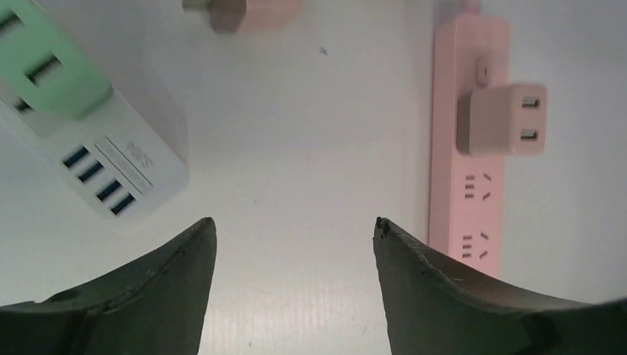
viewer distance to pixel (565,182): 322mm
pixel (313,253) depth: 247mm
pixel (127,166) camera distance: 179mm
range pixel (565,182) to pixel (256,122): 274mm
real distance pixel (127,166) to pixel (336,352): 189mm
distance camera to pixel (336,352): 258mm
pixel (45,22) depth: 127mm
viewer distance to pixel (591,24): 320mm
